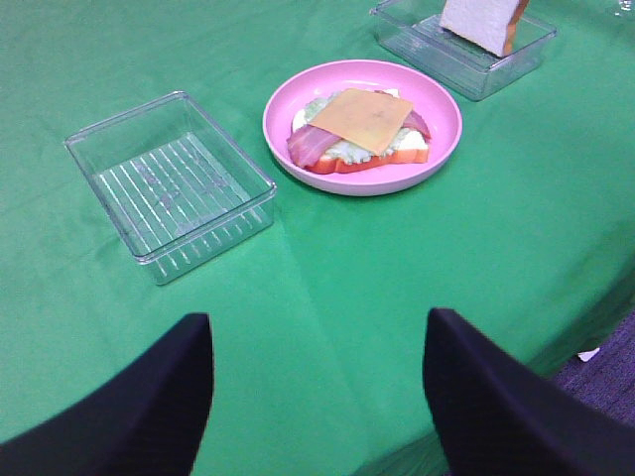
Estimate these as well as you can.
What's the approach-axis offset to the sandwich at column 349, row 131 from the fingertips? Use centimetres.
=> ~40.1 centimetres
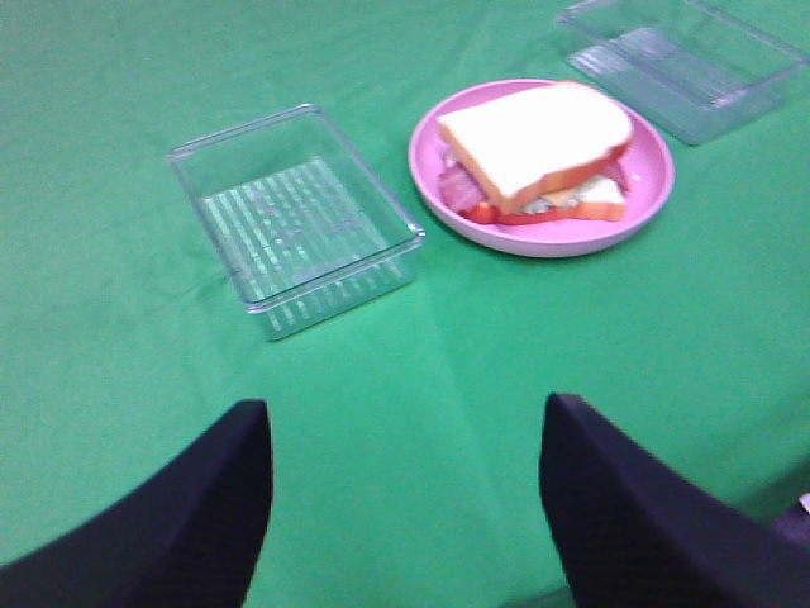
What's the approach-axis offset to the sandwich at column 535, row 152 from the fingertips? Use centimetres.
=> ~37.7 centimetres
